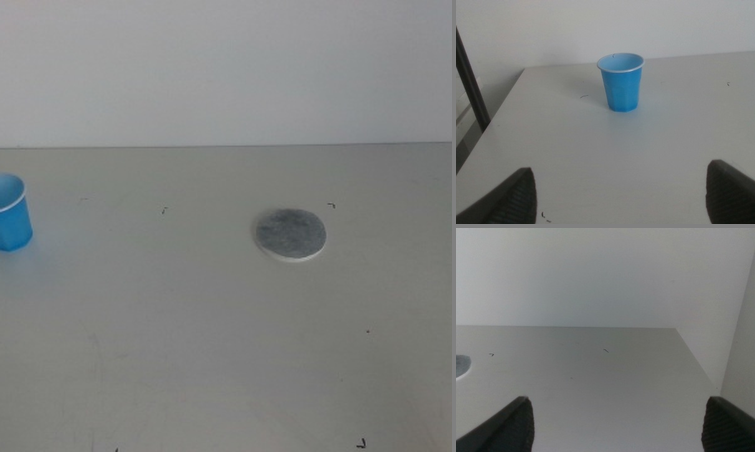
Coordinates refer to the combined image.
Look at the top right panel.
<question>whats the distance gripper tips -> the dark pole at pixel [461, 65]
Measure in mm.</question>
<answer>379 mm.</answer>
